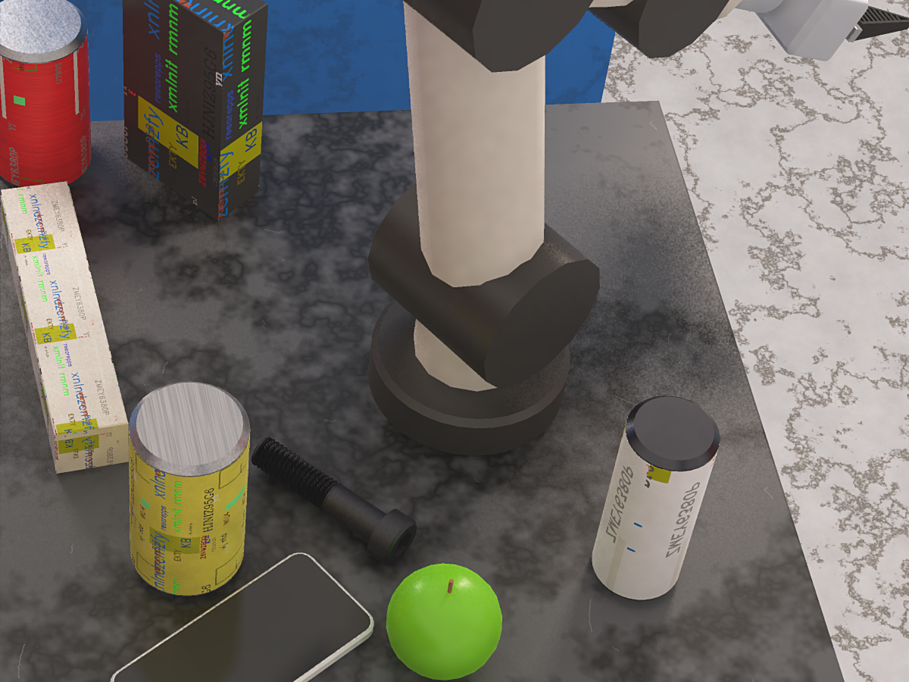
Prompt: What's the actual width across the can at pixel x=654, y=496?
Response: 0.05 metres

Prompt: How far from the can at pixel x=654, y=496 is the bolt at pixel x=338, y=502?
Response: 0.19 metres

